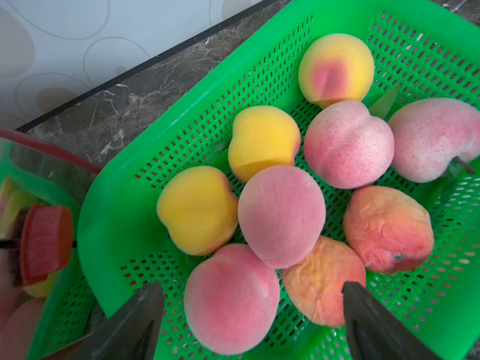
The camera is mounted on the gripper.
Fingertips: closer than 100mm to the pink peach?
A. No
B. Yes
B
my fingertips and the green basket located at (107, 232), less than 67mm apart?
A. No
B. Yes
A
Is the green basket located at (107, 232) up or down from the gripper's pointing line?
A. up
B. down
B
